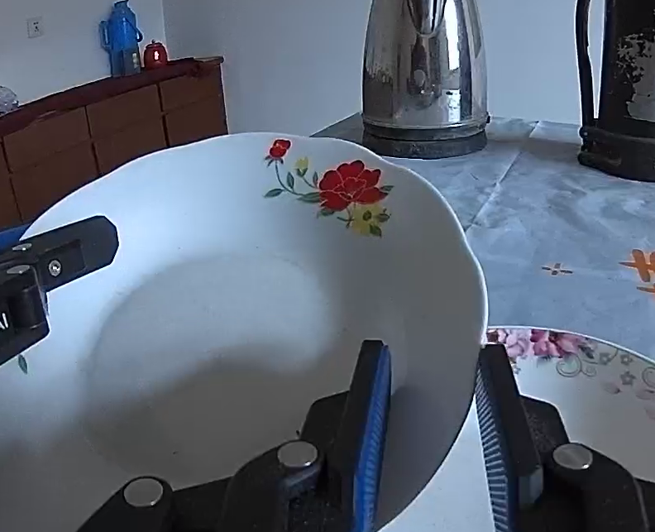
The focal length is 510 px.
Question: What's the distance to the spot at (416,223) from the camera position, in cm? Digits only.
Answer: 15.9

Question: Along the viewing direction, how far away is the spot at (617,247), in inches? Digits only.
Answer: 13.4

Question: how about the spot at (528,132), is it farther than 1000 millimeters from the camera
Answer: No.

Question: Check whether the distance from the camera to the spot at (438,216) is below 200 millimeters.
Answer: Yes.

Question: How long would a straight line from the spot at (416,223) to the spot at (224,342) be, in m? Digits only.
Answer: 0.075

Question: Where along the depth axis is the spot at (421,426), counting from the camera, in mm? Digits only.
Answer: 113

